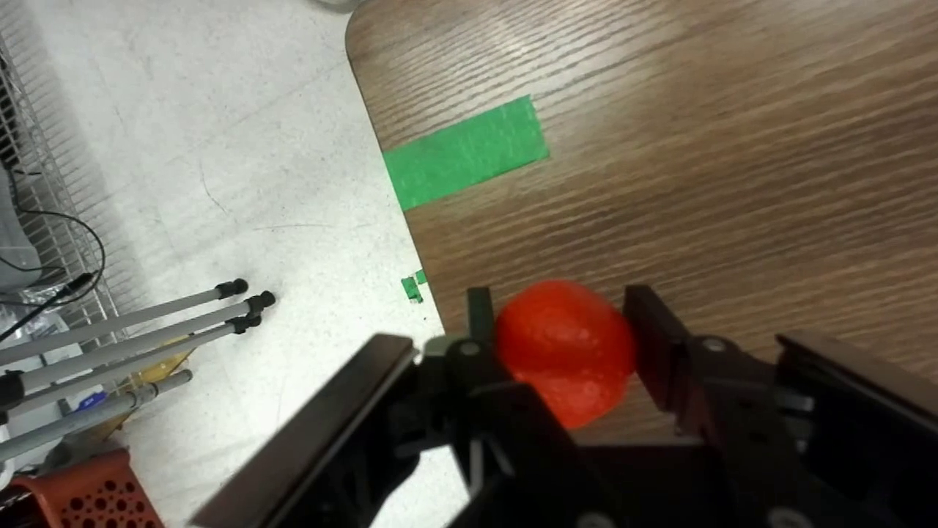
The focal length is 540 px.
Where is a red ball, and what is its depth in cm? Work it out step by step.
Position in the image: (564, 353)
Edge pixels: (517, 294), (621, 399)
Apparent size = sqrt((621 - 517)**2 + (399 - 294)**2) = 148 px
Actual size ~ 4.1 cm
Distance from the camera = focal length * actual size / apparent size = 540 * 4.1 / 148 = 15.0 cm
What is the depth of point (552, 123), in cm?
19.0
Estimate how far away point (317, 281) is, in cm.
91.3
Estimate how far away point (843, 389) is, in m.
0.11
